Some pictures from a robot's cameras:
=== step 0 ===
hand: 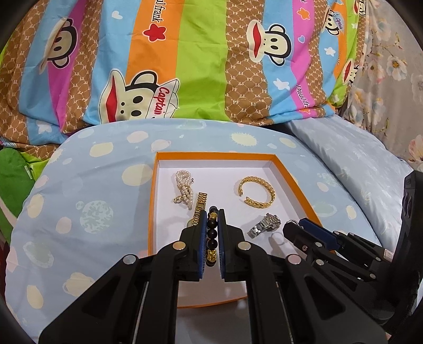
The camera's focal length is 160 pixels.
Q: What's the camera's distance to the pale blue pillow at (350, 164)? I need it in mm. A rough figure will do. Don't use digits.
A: three hundred twelve millimetres
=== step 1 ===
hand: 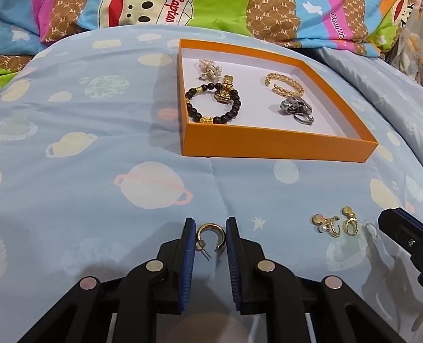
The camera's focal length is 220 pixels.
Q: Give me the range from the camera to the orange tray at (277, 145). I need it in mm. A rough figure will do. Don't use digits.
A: one hundred sixty-nine millimetres
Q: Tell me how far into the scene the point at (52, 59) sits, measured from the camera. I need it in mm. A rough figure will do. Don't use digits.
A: two hundred forty millimetres
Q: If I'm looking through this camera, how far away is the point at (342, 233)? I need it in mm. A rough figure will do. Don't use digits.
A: one hundred forty-six millimetres
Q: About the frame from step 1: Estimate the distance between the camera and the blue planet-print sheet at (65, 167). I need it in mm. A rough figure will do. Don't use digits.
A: one hundred thirty-eight millimetres
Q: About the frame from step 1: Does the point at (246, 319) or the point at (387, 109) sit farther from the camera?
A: the point at (387, 109)
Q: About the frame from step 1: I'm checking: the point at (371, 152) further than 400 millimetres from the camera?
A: no
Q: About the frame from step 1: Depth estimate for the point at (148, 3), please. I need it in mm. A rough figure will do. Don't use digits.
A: three hundred sixty-one millimetres
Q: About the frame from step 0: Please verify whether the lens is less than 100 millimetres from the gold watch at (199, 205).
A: no
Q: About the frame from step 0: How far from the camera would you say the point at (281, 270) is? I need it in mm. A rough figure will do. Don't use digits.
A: sixty millimetres
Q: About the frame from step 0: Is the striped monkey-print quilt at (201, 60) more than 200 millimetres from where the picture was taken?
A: yes
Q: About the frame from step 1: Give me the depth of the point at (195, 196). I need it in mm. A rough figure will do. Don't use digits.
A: one hundred forty-five millimetres
